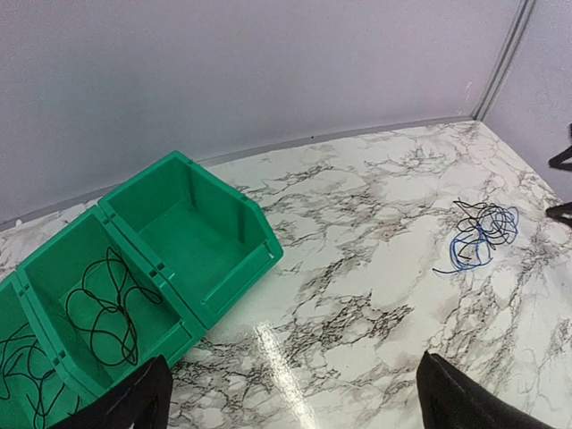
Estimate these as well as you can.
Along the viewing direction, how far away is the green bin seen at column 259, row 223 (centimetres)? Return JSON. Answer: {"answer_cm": 31.4}
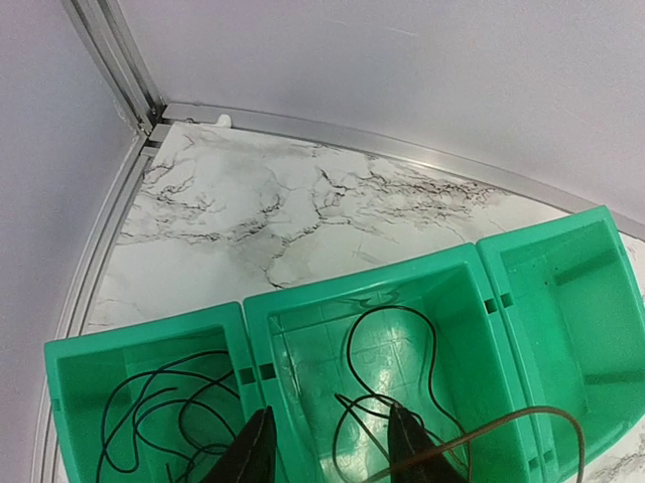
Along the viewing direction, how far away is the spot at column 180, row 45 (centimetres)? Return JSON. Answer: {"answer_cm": 23.8}
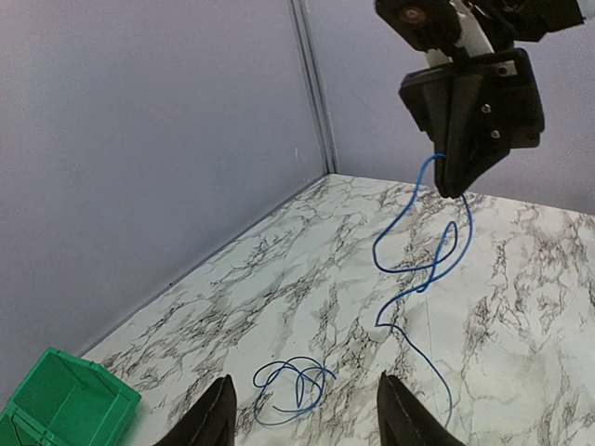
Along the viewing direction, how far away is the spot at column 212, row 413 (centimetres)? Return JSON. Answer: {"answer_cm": 7.0}
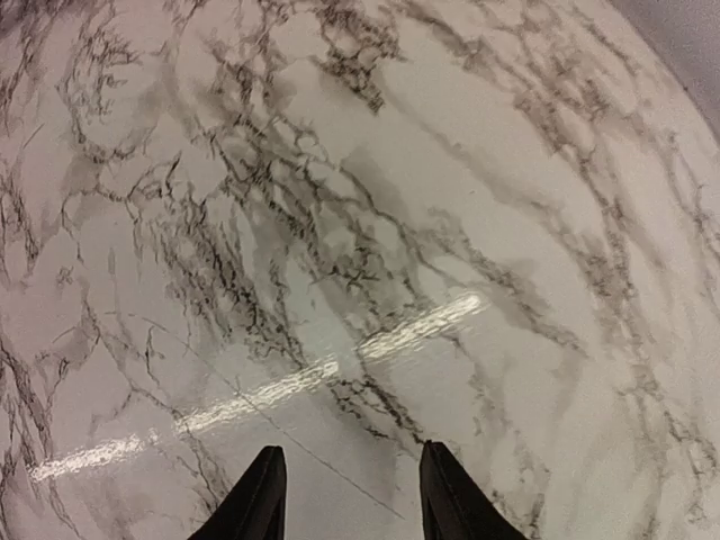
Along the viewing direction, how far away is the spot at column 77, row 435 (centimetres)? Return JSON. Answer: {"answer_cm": 18.6}
